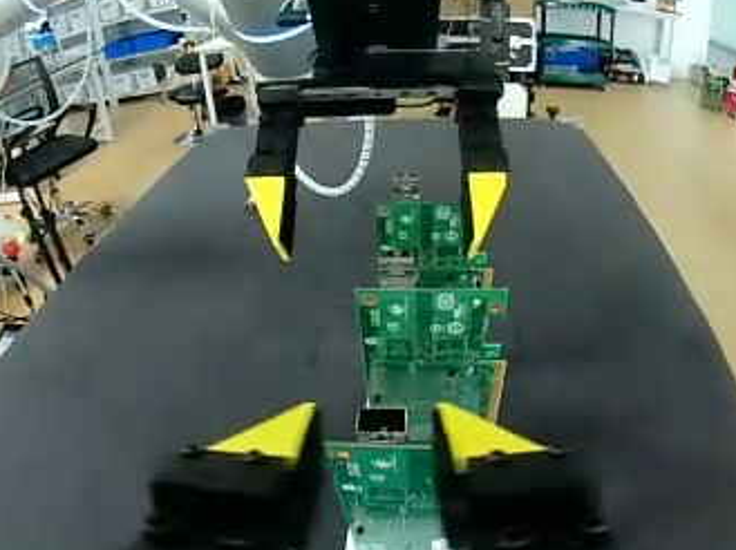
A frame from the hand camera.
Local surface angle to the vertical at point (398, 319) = 2 deg
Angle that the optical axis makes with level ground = 37 deg
